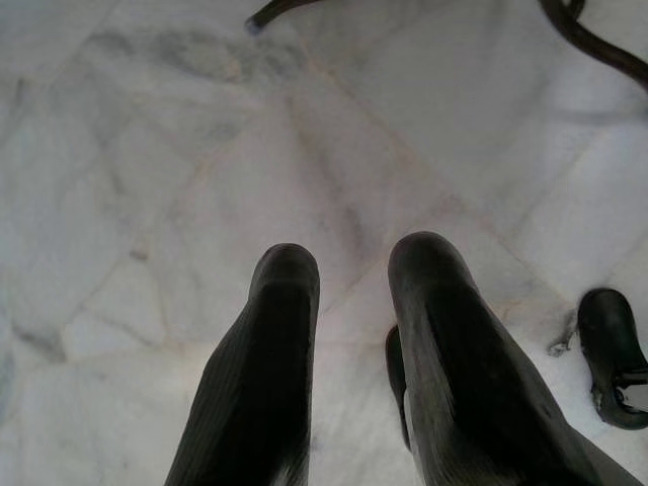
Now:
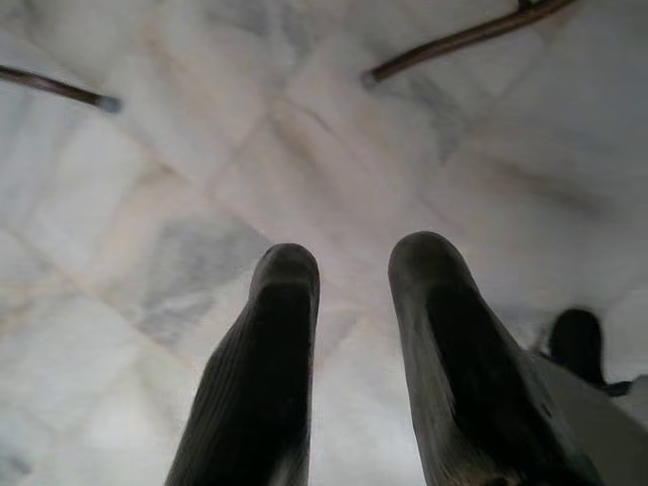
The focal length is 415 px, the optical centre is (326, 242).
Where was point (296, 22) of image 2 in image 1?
out of view
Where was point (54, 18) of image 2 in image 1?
out of view
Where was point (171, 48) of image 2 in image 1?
out of view
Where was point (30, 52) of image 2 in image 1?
out of view
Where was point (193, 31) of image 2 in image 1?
out of view
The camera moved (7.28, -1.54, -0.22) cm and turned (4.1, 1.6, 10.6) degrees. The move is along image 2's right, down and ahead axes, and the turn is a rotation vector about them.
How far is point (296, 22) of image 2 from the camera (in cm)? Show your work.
Same point in image 1: out of view, so can't triangulate
Depth by eye: about 67.9 cm
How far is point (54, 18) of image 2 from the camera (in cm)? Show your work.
Same point in image 1: out of view, so can't triangulate
Depth by eye: about 82.2 cm
